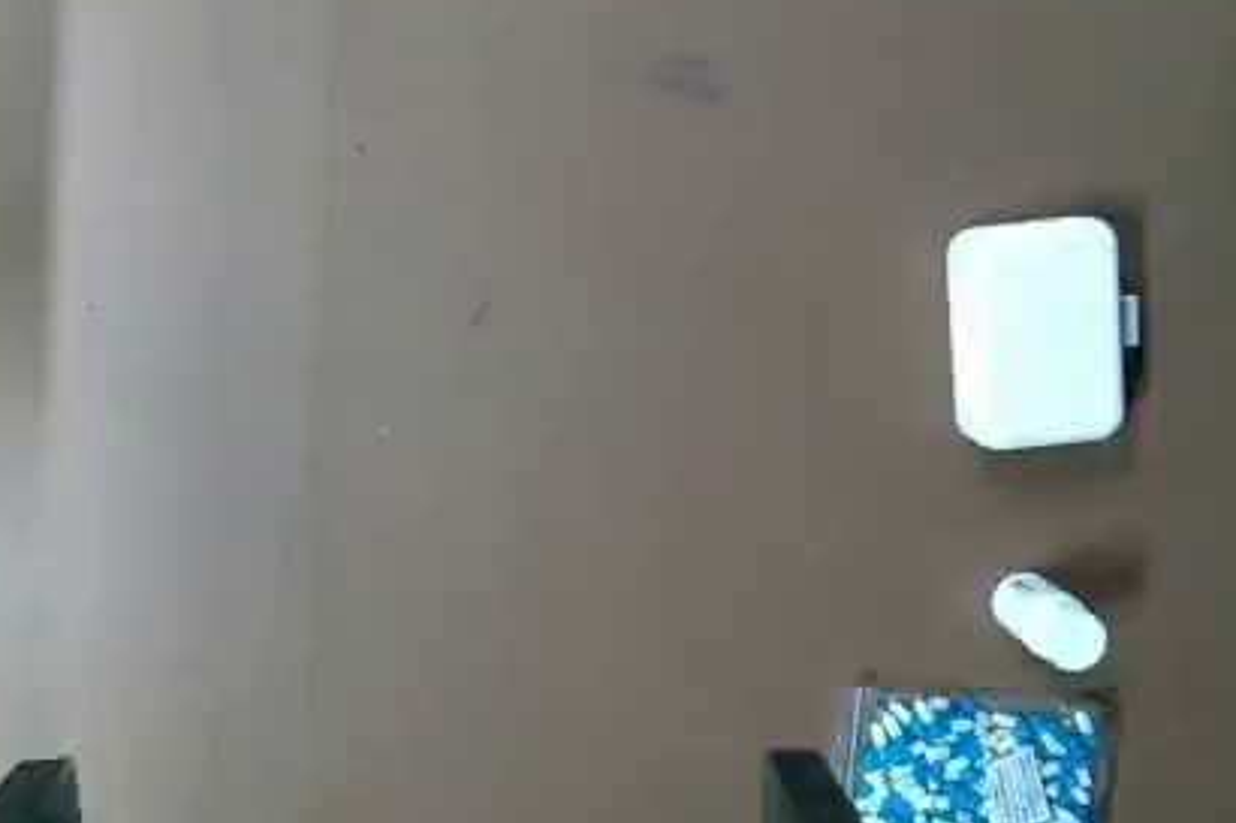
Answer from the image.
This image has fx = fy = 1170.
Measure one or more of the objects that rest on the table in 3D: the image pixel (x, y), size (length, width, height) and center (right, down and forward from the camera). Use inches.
- white round object: [1044, 616]; [1.4, 1.2, 2.2]; [8.2, 4.0, 23.8] in

